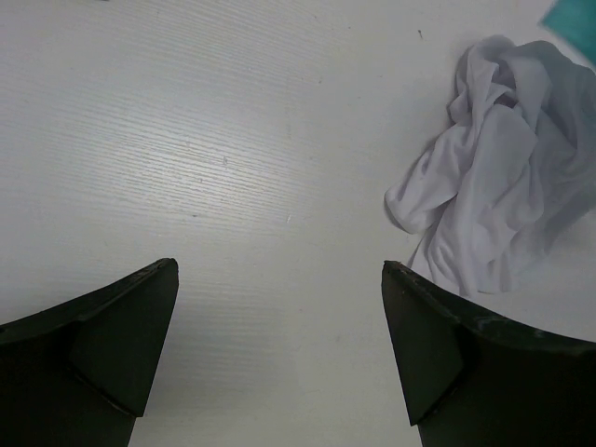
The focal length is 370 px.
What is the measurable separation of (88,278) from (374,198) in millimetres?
256

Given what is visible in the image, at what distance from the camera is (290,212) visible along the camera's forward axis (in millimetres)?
324

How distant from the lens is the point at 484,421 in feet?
0.234

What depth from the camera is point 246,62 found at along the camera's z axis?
311mm

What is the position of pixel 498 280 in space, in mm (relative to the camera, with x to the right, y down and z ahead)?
(243, 63, 424)

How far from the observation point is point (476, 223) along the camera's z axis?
384 mm

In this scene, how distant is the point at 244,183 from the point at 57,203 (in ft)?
0.452

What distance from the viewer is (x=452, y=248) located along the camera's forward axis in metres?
0.383

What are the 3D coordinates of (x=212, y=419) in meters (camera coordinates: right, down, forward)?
(-0.063, 0.156, 0.294)

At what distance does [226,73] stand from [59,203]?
0.539ft

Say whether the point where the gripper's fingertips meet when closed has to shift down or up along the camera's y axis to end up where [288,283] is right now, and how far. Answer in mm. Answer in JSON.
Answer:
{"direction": "down", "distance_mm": 33}

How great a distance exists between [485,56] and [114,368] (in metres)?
0.467

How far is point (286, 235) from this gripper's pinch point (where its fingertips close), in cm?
17.3

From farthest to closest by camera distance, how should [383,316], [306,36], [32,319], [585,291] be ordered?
[585,291]
[383,316]
[306,36]
[32,319]

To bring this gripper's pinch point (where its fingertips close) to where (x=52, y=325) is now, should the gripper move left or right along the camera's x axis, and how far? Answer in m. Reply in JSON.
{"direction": "left", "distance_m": 0.047}

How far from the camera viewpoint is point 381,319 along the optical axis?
35.9cm

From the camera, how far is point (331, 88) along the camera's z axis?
34.3cm

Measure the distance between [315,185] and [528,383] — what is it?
285 millimetres

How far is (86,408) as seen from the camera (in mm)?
85

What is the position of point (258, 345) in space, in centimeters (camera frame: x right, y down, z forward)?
(-2.8, 10.1, 31.0)

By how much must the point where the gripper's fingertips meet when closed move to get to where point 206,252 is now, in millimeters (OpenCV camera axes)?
(-63, 4, 145)

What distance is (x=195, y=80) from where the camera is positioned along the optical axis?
0.294 meters

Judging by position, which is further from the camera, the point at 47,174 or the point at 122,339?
the point at 47,174

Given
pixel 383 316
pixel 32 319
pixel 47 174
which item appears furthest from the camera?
pixel 383 316

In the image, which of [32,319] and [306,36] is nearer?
[32,319]

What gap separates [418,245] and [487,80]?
18.9cm

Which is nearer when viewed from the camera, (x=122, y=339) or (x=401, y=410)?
(x=122, y=339)
